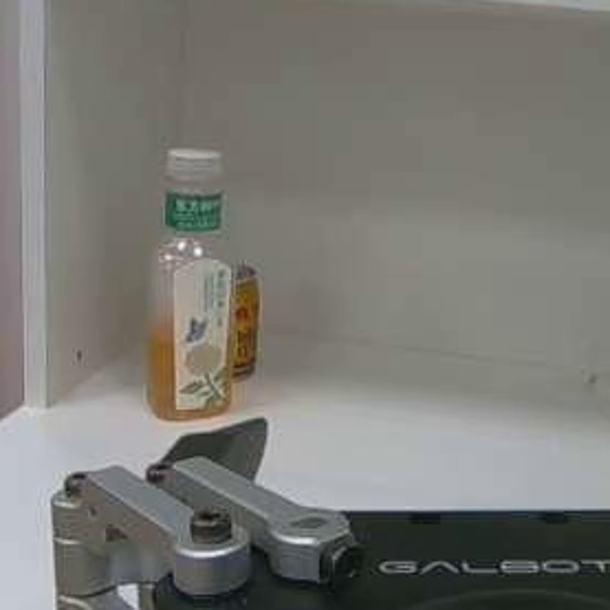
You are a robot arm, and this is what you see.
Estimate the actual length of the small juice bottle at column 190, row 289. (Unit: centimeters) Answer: about 20.2 centimeters
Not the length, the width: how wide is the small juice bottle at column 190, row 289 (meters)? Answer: about 0.057 meters
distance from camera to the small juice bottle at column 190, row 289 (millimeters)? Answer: about 639 millimeters
